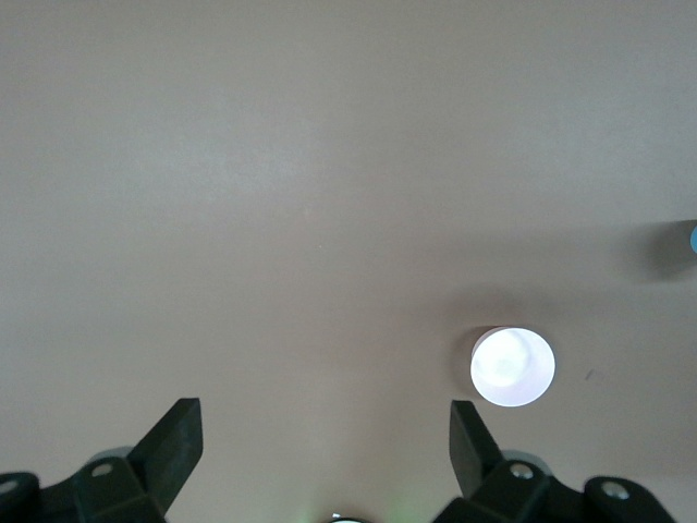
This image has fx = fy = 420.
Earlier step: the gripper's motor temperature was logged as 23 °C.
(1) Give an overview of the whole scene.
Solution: A mostly bare, greyish-beige surface fills the view, with black gripper fingers reaching in from the bottom left and bottom right. A bright white round object sits on the right side, and a sliver of something blue shows at the right edge.
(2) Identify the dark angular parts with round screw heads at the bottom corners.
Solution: The gripper's black fingers
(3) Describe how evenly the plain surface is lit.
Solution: The lighting is soft but uneven, with a brighter patch at the upper left and soft shadows at the right.
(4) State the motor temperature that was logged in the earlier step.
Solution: The logged motor temperature was 23 °C.
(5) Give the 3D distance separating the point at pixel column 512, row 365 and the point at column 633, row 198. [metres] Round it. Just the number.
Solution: 0.29
